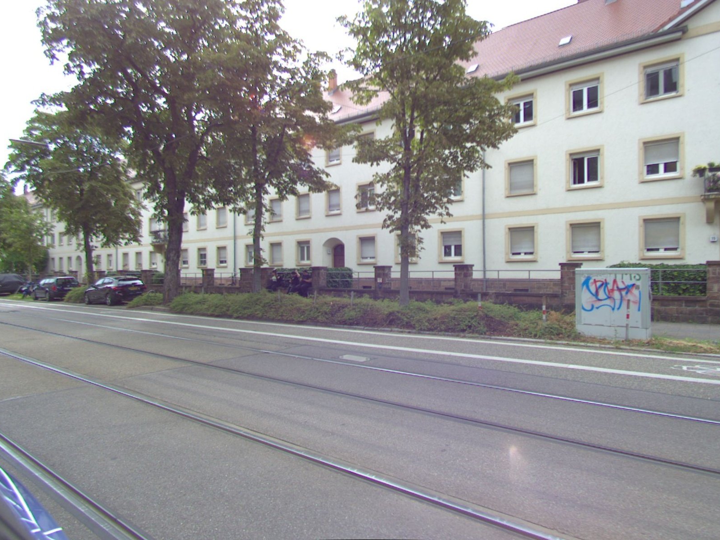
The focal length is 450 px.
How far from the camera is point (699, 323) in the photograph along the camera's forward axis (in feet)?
37.8

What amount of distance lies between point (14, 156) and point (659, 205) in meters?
33.4

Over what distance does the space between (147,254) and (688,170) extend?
41509 mm

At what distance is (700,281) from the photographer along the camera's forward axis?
1180 cm

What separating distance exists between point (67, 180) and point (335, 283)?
15439mm

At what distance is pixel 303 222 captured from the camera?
96.3 ft

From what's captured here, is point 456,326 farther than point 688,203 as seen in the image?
No

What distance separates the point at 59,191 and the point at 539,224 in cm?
2550

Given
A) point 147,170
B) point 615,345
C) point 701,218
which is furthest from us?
point 147,170

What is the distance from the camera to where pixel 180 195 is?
65.9 ft

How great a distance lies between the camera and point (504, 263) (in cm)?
2099

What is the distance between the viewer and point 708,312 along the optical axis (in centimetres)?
1139

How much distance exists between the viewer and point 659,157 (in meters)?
17.2

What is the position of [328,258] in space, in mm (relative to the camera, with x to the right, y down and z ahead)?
(-1975, -678, 28569)

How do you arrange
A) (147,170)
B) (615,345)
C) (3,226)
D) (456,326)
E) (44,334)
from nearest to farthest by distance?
(615,345) < (456,326) < (44,334) < (147,170) < (3,226)

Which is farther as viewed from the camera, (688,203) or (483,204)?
(483,204)

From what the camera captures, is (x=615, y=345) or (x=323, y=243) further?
(x=323, y=243)

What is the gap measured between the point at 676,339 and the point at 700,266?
6.86 metres

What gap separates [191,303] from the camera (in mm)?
18038

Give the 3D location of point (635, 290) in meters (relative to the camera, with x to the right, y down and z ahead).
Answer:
(5.76, 0.42, 9.22)

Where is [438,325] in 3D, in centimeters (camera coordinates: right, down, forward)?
(197, 134, 1123)

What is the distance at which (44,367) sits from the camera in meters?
7.69

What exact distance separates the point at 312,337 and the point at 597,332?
639 cm
